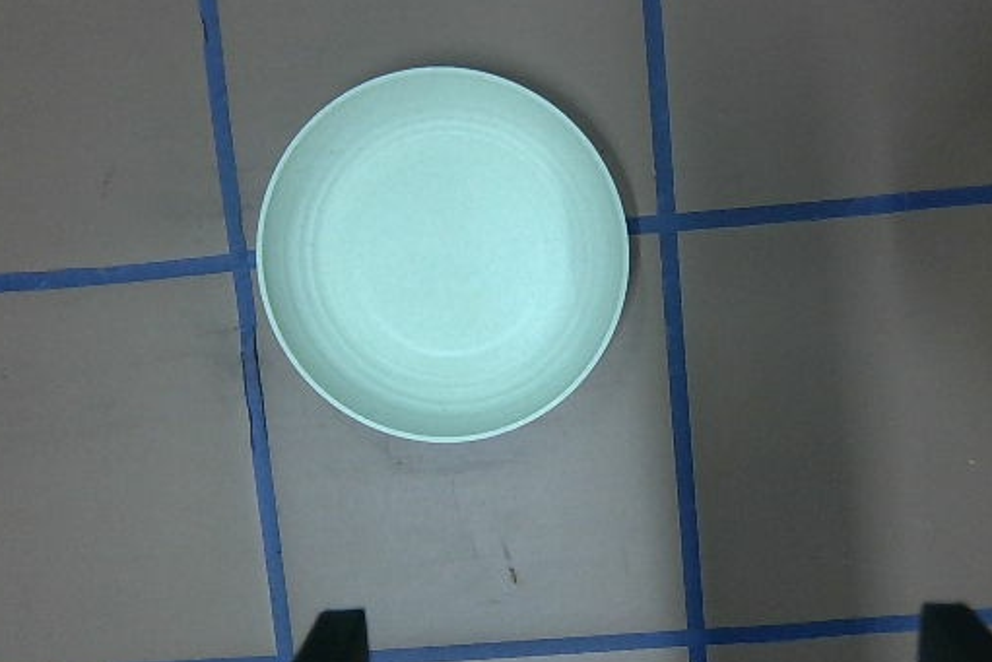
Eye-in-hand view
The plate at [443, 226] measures 7.9 in across.
